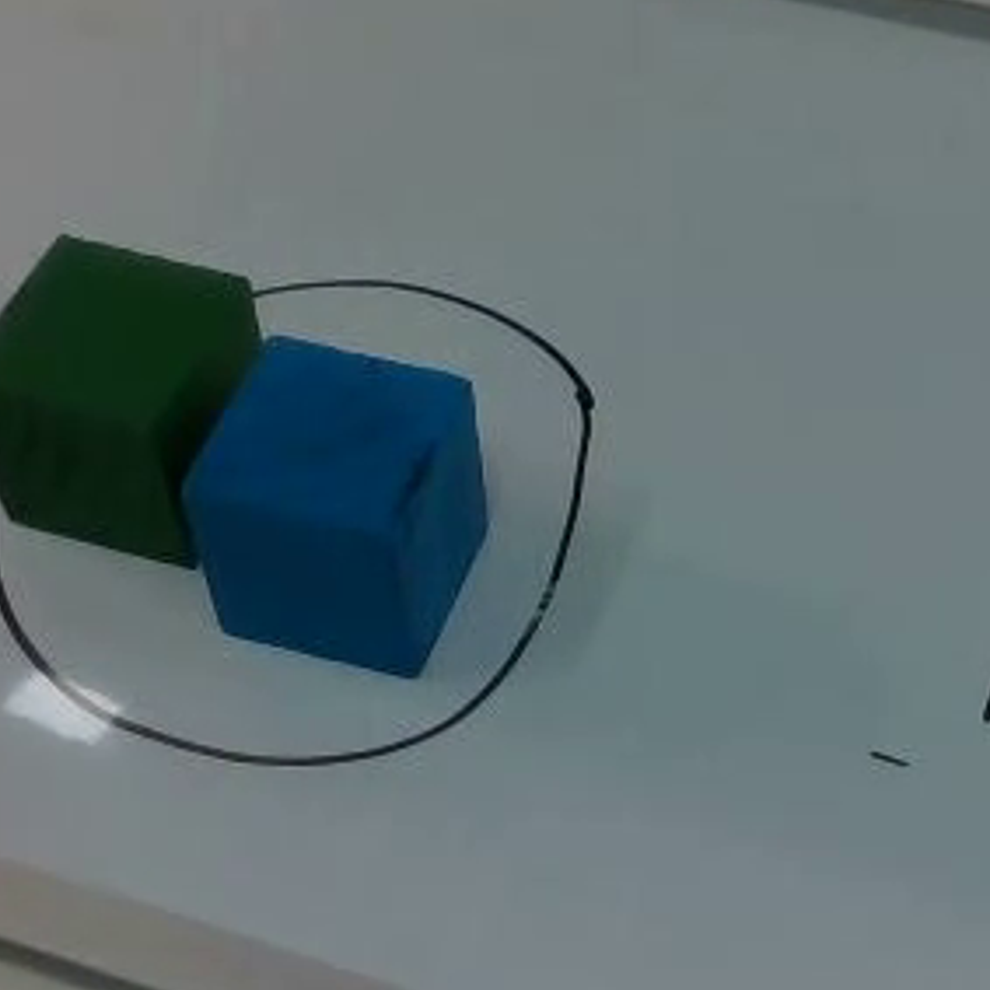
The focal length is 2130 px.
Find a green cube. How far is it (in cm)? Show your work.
Pixel: (99, 376)
Edges: (59, 534), (139, 252)
Size in pixels = sqrt((139 - 59)**2 + (534 - 252)**2) = 293 px
Real size ~ 6.9 cm
Depth = focal length * real size / size in pixels = 2130 * 6.9 / 293 = 50.2 cm
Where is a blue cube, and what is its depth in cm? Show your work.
Pixel: (334, 491)
Edges: (301, 648), (370, 359)
Size in pixels = sqrt((370 - 301)**2 + (648 - 359)**2) = 297 px
Real size ~ 6.7 cm
Depth = focal length * real size / size in pixels = 2130 * 6.7 / 297 = 48.1 cm
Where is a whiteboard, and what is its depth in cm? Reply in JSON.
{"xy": [893, 767], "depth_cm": 47.0}
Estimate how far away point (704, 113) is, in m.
0.622
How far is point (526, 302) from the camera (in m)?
0.567
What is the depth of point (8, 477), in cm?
49.7
